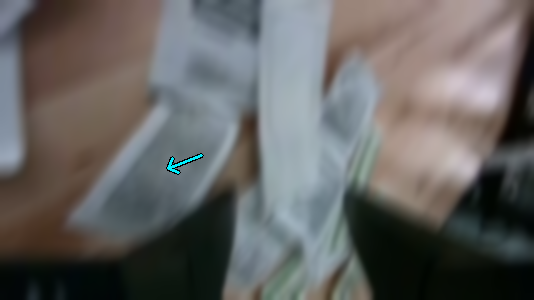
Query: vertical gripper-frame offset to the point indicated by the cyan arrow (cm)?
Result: 1.8 centimetres up
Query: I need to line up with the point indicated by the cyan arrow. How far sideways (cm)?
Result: 4.5 centimetres to the left
